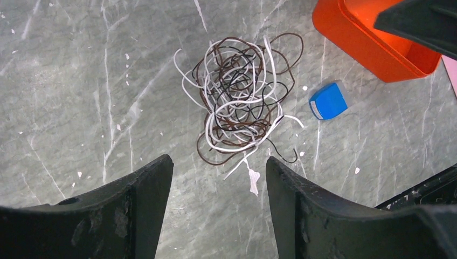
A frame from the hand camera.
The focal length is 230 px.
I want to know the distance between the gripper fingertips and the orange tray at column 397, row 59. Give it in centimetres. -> 31.1 centimetres
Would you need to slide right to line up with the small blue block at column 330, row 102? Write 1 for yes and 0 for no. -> 1
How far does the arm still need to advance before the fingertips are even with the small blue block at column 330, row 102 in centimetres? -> 15.7 centimetres
